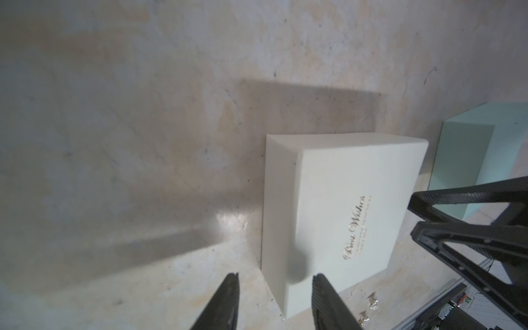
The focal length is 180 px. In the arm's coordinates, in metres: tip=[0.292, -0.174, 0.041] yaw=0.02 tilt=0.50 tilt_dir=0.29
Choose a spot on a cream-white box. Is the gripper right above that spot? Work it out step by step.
Cream-white box: pixel (340, 181)
Where the gripper would land: (250, 244)
Error right in the image ≈ 0.034 m
Error up in the image ≈ 0.047 m
Image right, in the arm's axes = (cos(yaw), sin(yaw)) = (cos(0.02), sin(0.02)) = (1.000, 0.020)
Image up, in the arm's axes = (-sin(yaw), cos(yaw)) = (-0.020, 1.000)
Move = error right * image right + error up * image up = 0.034 * (1.000, 0.020) + 0.047 * (-0.020, 1.000) = (0.033, 0.048) m
Goal = tip + move = (0.292, -0.174) + (0.033, 0.048) = (0.325, -0.126) m
Distance to move = sqrt(0.033^2 + 0.048^2) = 0.058 m
Lined up (within 0.02 m)? 0.058 >= 0.02, so no
